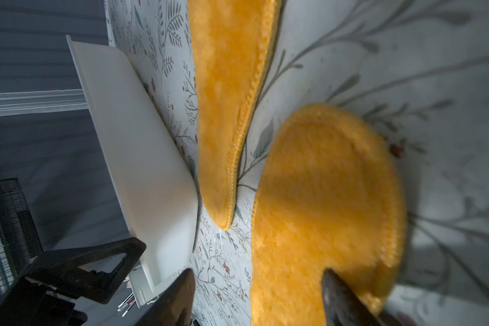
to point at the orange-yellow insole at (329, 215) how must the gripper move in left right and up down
right 2.8 centimetres, up 3.7 centimetres

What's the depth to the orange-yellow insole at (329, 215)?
around 7.9 centimetres

